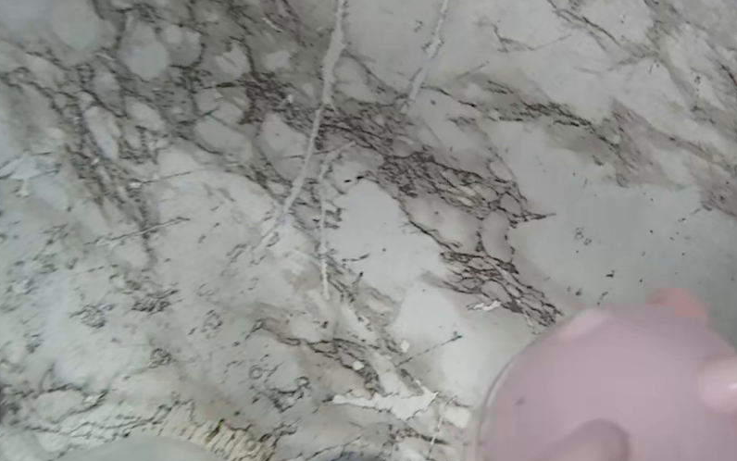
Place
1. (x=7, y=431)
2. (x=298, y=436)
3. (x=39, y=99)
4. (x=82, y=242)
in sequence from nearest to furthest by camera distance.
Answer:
(x=298, y=436)
(x=7, y=431)
(x=82, y=242)
(x=39, y=99)

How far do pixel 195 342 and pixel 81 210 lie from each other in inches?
3.46

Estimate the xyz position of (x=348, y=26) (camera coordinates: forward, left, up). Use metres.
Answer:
(0.364, 0.006, 0.103)

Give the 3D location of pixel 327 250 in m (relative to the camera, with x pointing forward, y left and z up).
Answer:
(0.325, 0.017, -0.010)

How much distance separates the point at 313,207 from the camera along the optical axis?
0.333m

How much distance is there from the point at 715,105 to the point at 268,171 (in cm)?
24.2

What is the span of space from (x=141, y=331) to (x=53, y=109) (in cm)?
12.3

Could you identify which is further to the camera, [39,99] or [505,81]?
[39,99]

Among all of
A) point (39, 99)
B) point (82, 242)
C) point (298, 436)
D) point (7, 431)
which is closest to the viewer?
point (298, 436)

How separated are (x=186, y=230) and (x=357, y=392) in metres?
0.116

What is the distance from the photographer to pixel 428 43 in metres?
0.353

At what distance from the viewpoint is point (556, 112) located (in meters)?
0.329

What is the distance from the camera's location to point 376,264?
318 mm

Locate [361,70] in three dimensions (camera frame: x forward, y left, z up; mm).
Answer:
(354, 0, 79)

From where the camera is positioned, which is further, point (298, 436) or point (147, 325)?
point (147, 325)

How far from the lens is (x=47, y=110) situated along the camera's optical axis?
372 millimetres

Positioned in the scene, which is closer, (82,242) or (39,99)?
(82,242)

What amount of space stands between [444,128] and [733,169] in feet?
0.514

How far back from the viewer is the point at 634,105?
1.062 feet

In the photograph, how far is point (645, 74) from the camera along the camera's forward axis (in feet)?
1.078

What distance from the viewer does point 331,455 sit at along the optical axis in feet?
0.963

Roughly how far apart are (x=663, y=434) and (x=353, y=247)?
231 millimetres

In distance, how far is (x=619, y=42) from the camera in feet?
1.105
